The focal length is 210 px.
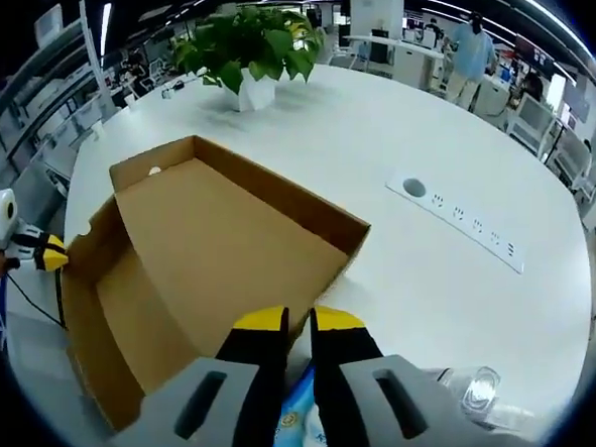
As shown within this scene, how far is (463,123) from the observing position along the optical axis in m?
0.439

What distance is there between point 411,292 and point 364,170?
0.680 feet

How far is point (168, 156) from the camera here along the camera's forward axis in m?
0.268

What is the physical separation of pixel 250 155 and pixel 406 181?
0.919 feet

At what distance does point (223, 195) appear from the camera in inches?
9.17

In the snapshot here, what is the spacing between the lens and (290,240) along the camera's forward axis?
193mm

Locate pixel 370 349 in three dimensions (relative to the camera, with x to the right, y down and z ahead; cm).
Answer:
(2.7, 4.8, 6.7)

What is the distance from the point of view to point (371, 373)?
52 mm

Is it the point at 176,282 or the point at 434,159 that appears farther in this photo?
the point at 434,159

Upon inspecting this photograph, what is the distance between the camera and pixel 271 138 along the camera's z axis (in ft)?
1.319

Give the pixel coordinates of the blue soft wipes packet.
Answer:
(300, 425)

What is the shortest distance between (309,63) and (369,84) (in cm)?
32.2

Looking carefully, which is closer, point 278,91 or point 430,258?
point 430,258

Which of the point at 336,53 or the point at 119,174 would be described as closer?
the point at 119,174

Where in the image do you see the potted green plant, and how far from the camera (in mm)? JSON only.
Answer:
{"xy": [245, 51], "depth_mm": 335}

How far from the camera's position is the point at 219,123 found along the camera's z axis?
471 millimetres

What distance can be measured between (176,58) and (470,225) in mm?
714

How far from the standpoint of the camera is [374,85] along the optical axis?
58.4 cm

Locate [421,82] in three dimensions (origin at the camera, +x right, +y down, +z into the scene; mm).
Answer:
(1603, -1810, 1955)
